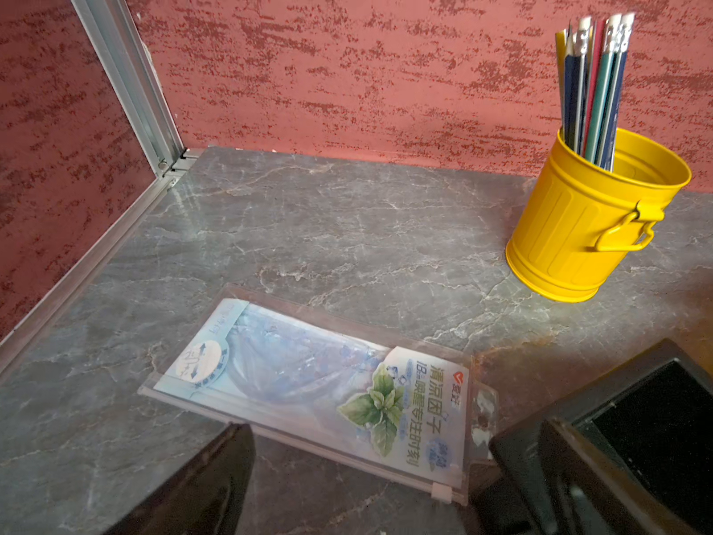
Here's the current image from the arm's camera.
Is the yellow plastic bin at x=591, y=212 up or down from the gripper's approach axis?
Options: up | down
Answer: up
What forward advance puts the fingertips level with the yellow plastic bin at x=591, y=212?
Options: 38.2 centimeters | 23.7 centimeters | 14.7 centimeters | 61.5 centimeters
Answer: 14.7 centimeters
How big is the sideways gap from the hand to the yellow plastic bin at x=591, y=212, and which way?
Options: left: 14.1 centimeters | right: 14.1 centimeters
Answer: right: 14.1 centimeters
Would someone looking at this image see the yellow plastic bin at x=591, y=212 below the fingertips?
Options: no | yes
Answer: no
